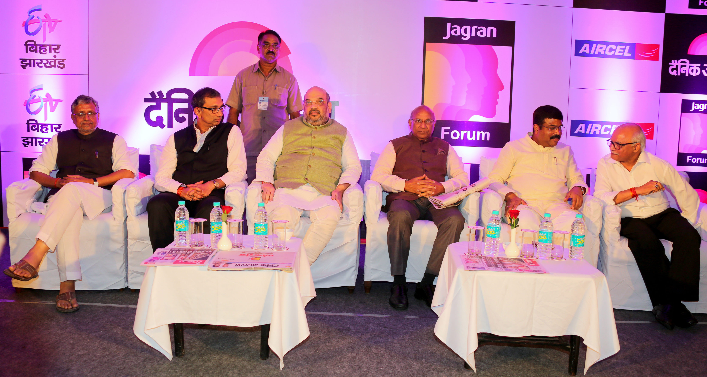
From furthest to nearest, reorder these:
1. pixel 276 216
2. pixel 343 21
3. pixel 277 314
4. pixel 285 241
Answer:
pixel 343 21, pixel 276 216, pixel 285 241, pixel 277 314

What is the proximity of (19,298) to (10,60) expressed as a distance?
114 inches

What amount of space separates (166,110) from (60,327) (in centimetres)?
260

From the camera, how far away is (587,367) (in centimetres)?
194

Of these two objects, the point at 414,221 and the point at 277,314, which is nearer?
the point at 277,314

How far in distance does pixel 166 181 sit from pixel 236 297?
1.56m

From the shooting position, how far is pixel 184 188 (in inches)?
122

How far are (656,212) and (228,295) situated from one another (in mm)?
2770

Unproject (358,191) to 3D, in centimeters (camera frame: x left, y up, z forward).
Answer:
(-3, -2, 312)

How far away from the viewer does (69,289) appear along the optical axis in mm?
2748

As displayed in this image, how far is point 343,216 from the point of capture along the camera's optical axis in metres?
3.11

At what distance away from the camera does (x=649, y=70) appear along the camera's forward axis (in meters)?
4.54

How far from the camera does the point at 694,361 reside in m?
2.19

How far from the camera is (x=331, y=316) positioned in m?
2.67

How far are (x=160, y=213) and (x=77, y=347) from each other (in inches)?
38.5

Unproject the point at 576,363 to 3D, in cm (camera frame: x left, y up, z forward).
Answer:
(-97, -76, 199)

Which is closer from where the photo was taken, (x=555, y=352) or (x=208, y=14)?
(x=555, y=352)

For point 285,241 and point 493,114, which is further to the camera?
point 493,114

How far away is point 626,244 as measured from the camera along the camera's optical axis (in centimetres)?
289

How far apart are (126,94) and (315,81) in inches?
73.4

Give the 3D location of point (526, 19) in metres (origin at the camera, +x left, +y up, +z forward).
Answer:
(-1.68, 1.65, 4.46)

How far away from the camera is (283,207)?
2943 mm

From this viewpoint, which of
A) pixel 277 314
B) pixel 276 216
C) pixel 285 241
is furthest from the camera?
pixel 276 216
